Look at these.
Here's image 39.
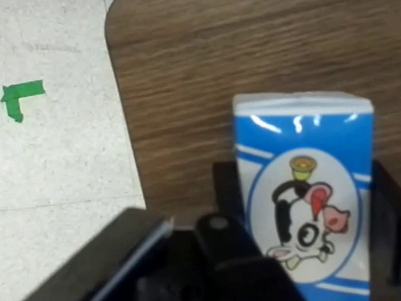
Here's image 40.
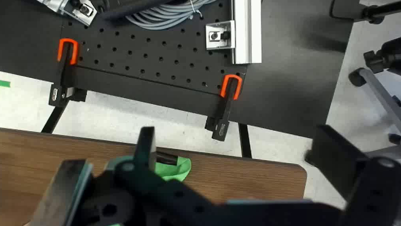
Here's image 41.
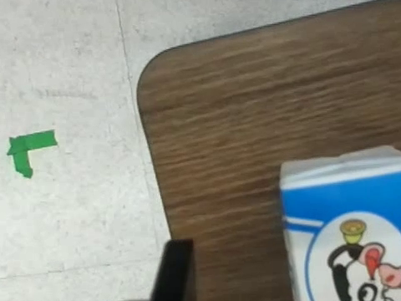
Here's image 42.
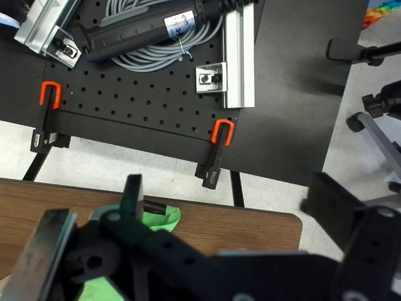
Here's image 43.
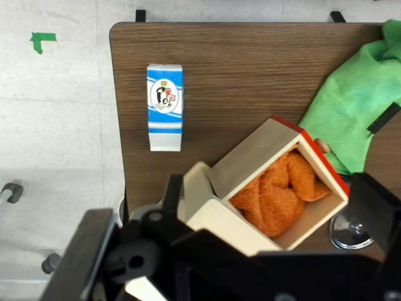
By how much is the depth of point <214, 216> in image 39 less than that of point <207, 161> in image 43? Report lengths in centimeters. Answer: 28.4 cm
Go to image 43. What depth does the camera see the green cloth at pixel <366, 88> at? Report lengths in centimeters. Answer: 36.3 cm
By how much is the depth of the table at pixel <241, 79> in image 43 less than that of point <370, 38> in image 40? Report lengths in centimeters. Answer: 85.7 cm
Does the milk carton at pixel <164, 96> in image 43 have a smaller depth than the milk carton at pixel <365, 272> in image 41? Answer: no
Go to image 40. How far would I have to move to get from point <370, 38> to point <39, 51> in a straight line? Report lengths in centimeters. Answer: 125.8 cm
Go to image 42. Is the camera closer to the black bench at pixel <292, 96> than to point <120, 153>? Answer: yes
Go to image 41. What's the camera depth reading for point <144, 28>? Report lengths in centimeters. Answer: 89.0 cm
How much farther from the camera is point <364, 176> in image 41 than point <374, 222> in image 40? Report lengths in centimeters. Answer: 8.3 cm
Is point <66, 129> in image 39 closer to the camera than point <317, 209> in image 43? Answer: no
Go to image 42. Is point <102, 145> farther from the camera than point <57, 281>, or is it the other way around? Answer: point <102, 145>
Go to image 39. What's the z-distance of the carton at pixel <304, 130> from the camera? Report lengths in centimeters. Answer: 14.6 cm
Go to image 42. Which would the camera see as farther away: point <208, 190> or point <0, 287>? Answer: point <208, 190>
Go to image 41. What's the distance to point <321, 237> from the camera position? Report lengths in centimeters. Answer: 16.5 cm
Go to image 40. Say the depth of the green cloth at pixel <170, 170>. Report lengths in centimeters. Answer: 48.8 cm
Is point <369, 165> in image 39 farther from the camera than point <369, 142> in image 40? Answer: no
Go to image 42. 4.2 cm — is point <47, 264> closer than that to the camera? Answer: no
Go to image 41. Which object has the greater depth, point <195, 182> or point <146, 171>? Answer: point <146, 171>
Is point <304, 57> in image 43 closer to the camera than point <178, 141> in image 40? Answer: yes
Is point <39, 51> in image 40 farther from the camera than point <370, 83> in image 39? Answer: yes
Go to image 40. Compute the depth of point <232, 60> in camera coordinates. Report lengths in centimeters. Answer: 45.5 cm
